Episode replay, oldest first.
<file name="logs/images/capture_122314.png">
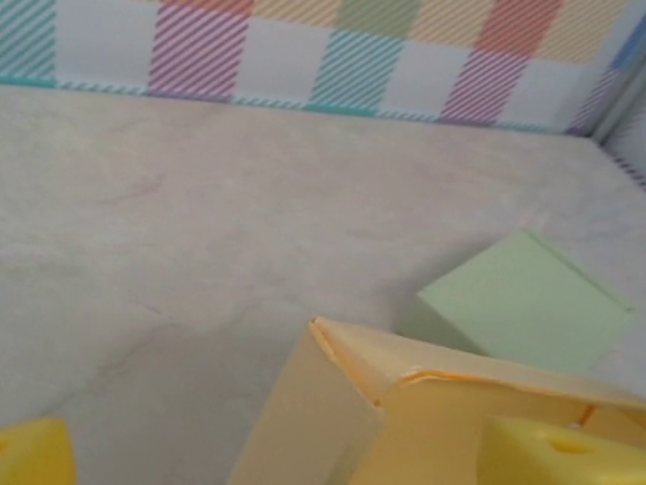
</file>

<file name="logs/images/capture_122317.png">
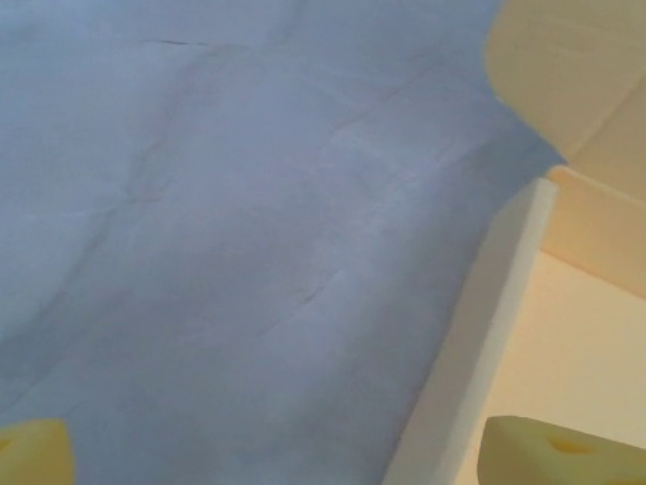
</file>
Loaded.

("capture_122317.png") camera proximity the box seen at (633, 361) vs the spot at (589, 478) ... spot at (589, 478)
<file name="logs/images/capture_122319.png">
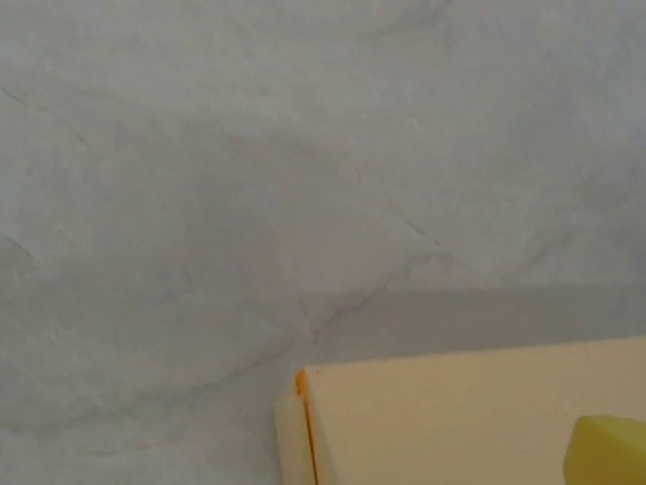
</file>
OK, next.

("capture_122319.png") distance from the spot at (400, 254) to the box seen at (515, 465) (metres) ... 0.099
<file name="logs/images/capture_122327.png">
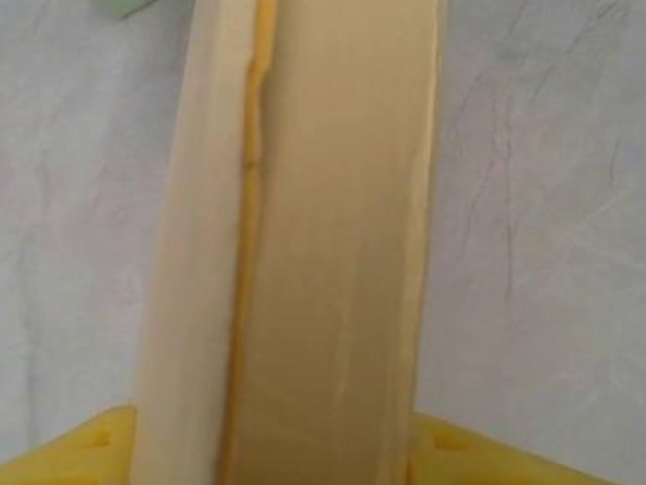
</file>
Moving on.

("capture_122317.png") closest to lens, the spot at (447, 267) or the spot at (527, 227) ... spot at (527, 227)
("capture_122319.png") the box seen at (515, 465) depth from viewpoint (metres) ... 0.177
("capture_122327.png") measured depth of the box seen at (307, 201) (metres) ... 0.072
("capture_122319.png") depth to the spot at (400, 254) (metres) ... 0.251
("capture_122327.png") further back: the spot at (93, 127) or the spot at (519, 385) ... spot at (93, 127)
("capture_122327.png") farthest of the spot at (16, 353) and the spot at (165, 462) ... spot at (16, 353)
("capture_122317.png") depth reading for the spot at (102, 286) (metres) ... 0.192
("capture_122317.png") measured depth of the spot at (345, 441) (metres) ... 0.182
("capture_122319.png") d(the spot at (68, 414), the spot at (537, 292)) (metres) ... 0.195
